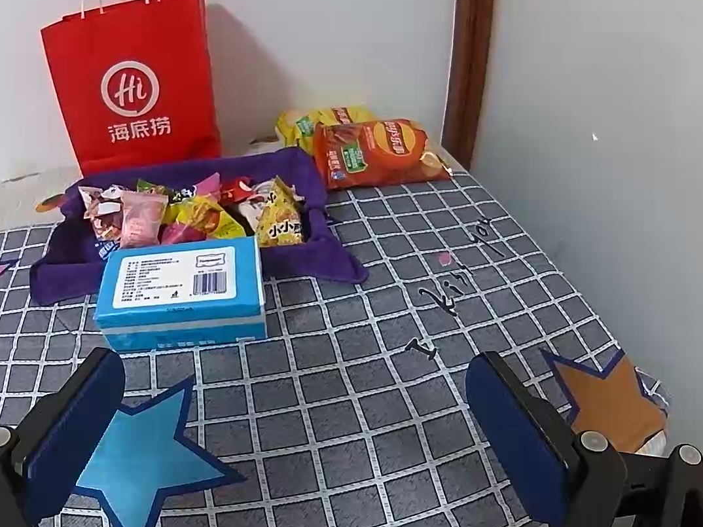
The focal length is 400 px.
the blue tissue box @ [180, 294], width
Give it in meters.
0.100 meters
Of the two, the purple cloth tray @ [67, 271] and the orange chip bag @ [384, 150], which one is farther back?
The orange chip bag
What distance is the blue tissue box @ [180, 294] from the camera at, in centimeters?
34.4 centimeters
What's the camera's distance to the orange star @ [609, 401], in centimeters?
27.9 centimeters
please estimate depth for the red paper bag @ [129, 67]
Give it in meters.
0.483 meters
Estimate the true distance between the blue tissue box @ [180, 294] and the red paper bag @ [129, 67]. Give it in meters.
0.338 meters
